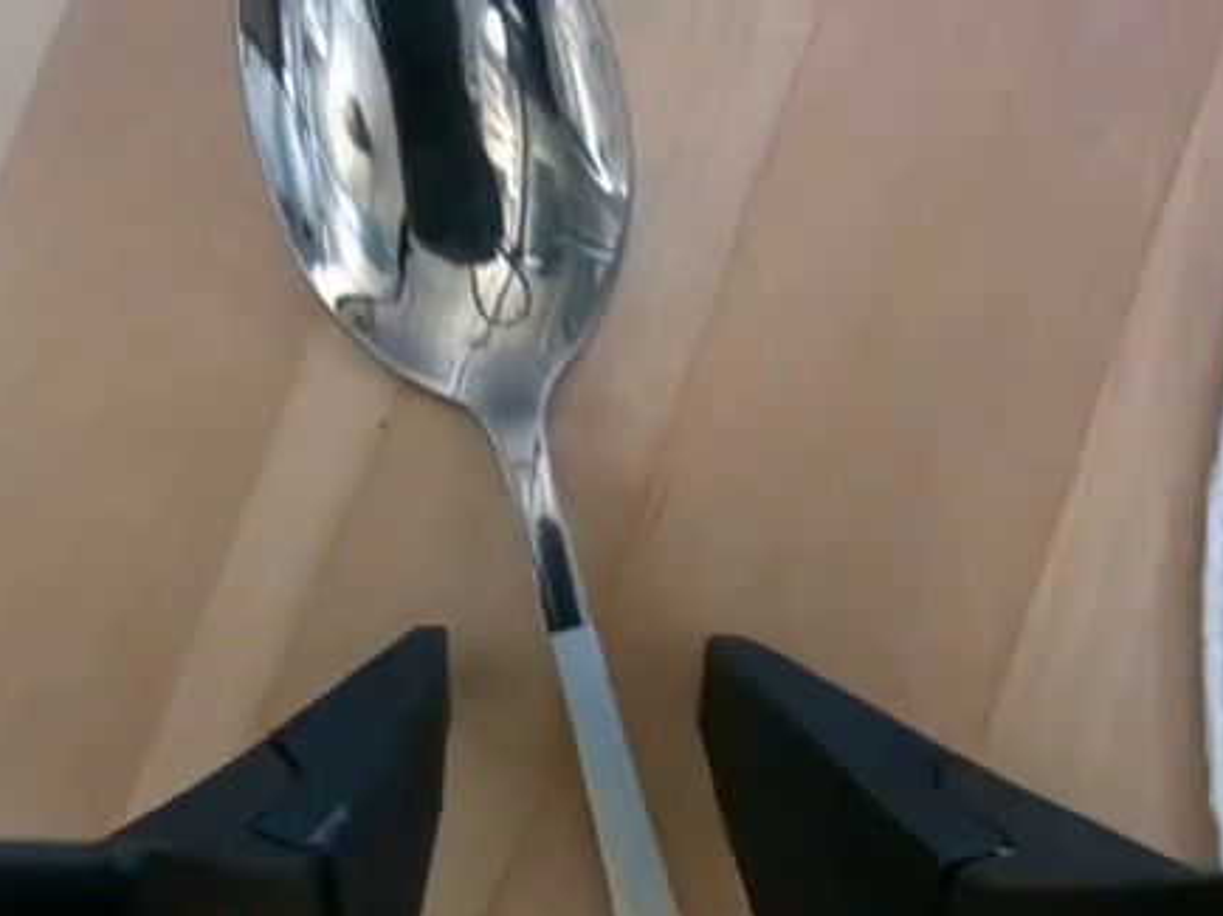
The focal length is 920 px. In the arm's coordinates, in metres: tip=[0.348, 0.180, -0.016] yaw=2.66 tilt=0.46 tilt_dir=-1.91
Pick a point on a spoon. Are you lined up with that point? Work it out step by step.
Spoon: pixel (486, 269)
Going straight down, the gripper lands at: (580, 675)
Error right in the image ≈ -0.010 m
Error up in the image ≈ 0.048 m
Image right, in the arm's axes = (cos(yaw), sin(yaw)) = (cos(2.66), sin(2.66)) = (-0.886, 0.463)
Image up, in the arm's axes = (-sin(yaw), cos(yaw)) = (-0.463, -0.886)
Move = error right * image right + error up * image up = -0.010 * (-0.886, 0.463) + 0.048 * (-0.463, -0.886) = (-0.013, -0.047) m
Target = tip + move = (0.348, 0.180) + (-0.013, -0.047) = (0.335, 0.133) m
Distance to move = sqrt((-0.013)^2 + (-0.047)^2) = 0.049 m
Lined up (within 0.02 m)? 0.049 >= 0.02, so no
